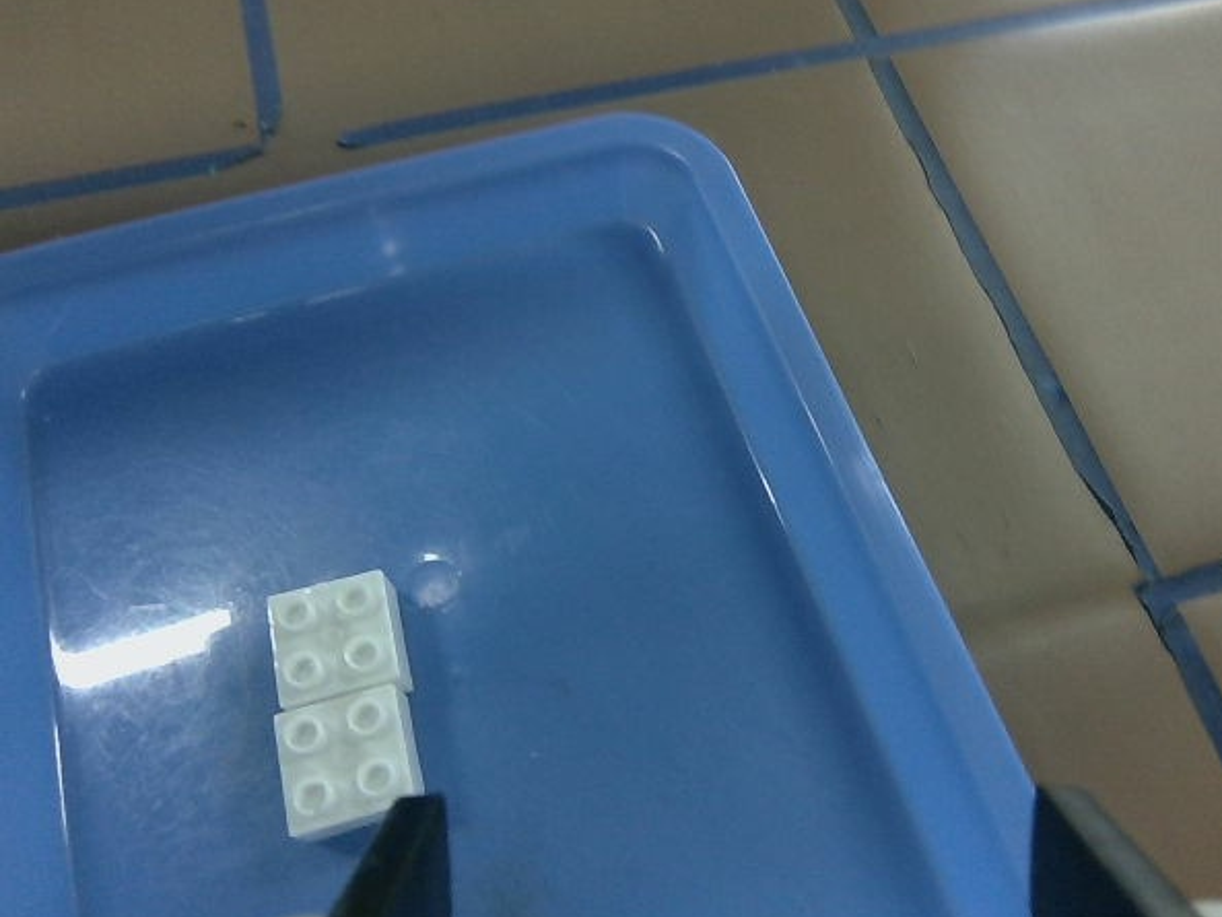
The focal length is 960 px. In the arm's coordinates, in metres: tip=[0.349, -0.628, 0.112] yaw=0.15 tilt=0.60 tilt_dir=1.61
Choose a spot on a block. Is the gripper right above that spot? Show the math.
Block: at (345, 746)
Where the gripper would land: (684, 875)
Gap right in the picture ~ -0.089 m
Gap up in the picture ~ 0.031 m
Picture right, in the arm's axes = (cos(yaw), sin(yaw)) = (cos(0.15), sin(0.15)) = (0.989, 0.149)
Picture up, in the arm's axes = (-sin(yaw), cos(yaw)) = (-0.149, 0.989)
Move = gap right * picture right + gap up * picture up = -0.089 * (0.989, 0.149) + 0.031 * (-0.149, 0.989) = (-0.093, 0.017) m
New position = tip + move = (0.349, -0.628) + (-0.093, 0.017) = (0.256, -0.611) m
Distance to move = sqrt((-0.093)**2 + 0.017**2) = 0.095 m
Lined up (within 0.02 m)? 0.095 >= 0.02, so no
